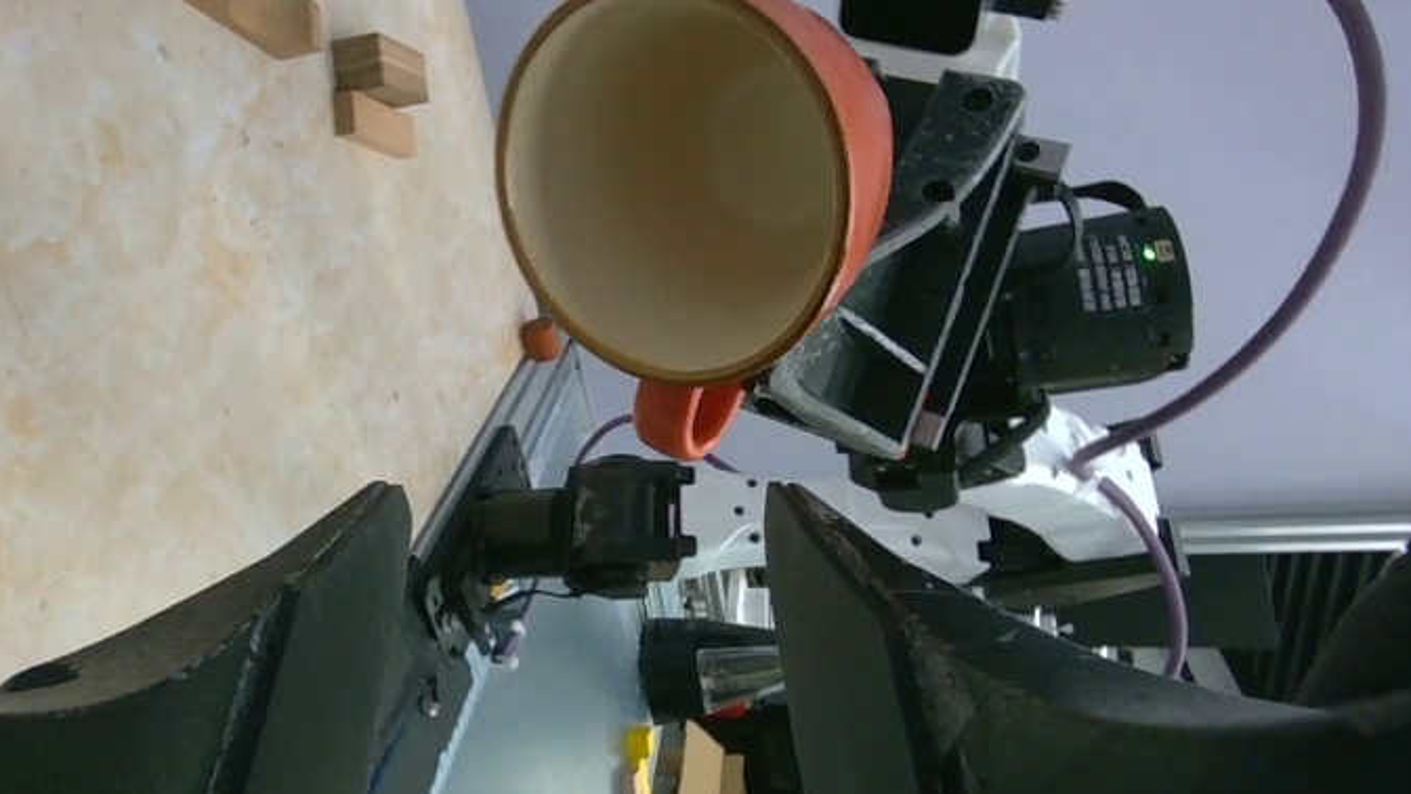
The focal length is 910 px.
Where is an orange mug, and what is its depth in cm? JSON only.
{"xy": [696, 112], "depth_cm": 15.1}
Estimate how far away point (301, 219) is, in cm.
46.9
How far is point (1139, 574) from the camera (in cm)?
51.2
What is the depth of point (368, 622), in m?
0.118
